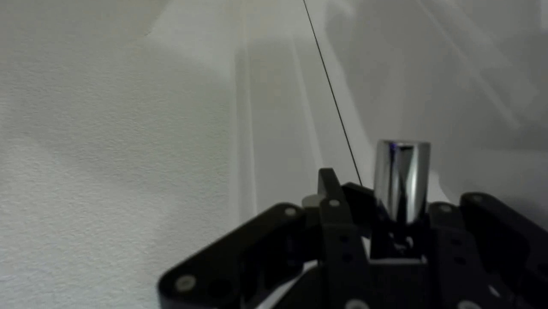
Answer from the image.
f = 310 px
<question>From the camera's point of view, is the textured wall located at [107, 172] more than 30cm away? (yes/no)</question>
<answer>Yes</answer>
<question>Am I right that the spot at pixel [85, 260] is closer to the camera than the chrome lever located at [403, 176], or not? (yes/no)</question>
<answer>No</answer>
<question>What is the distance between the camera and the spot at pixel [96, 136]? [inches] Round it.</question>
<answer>15in</answer>
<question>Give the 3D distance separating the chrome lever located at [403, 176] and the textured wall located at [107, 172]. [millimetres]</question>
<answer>348mm</answer>
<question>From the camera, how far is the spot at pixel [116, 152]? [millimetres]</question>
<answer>382mm</answer>
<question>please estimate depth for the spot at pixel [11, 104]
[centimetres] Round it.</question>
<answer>39cm</answer>
